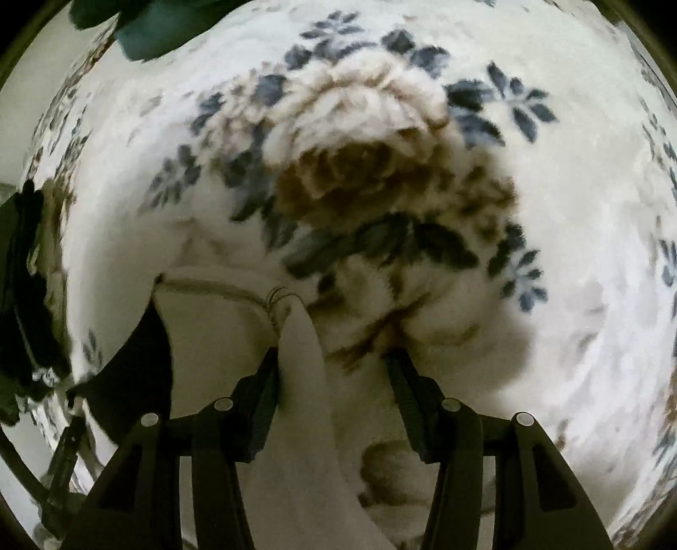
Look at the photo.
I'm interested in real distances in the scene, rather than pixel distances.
The point at (306, 397) is how far from the point at (427, 366)? No need to be exact.

Around 5 centimeters

How far is the point at (305, 353) from where the picture was taken? No need to be exact.

Around 10 centimeters

I'd like the distance from the camera to the point at (180, 427). No need to be exact.

Around 7 centimeters

depth from camera for the point at (237, 359)
No need to be exact.

Around 11 centimeters

Kindly provide the distance between the point at (240, 357) and the point at (455, 372). No need to be exact.

Around 10 centimeters

What's the distance to the point at (427, 366) from the camera position? No need to be exact.

Around 10 centimeters

For this image, determine the depth of the point at (455, 372). No need to be exact.

Around 10 centimeters

